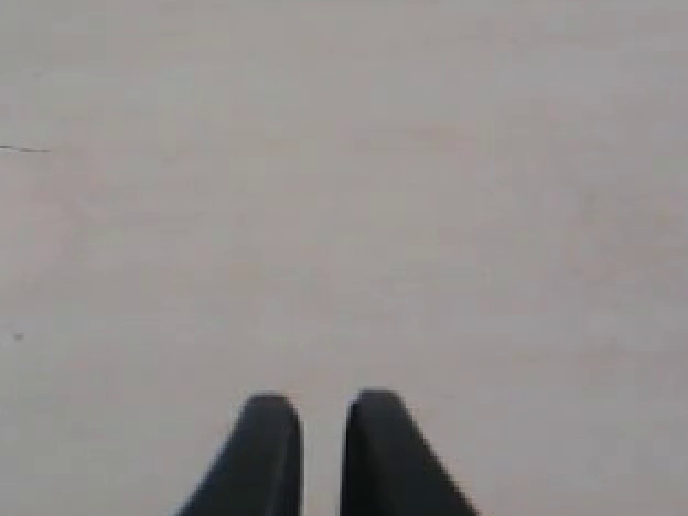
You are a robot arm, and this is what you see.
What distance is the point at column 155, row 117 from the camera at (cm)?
48.6cm

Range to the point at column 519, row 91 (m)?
0.492m

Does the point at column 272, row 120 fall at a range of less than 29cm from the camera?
no

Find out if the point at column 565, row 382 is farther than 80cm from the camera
no

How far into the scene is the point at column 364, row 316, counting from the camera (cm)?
37.9cm

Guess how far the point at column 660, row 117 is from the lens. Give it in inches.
18.6in

